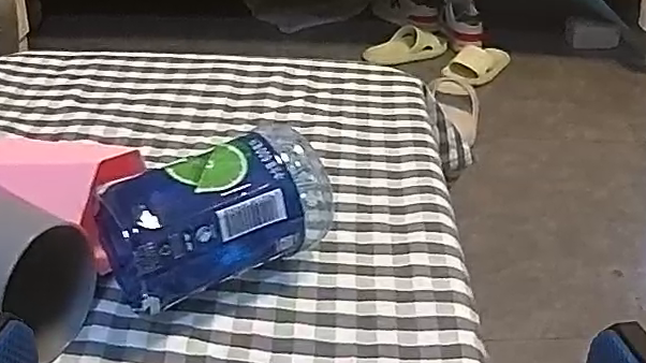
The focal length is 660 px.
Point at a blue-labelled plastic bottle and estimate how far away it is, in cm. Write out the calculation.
Location: (193, 224)
Endpoints: (191, 157), (241, 273)
Span in the image = √((241 − 191)² + (273 − 157)²) = 126 px
True span ≈ 6.1 cm
Depth = focal length × true span / span in the image = 660 × 6.1 / 126 = 32.0 cm
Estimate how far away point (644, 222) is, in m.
1.21
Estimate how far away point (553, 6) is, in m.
2.05
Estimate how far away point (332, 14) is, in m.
1.99
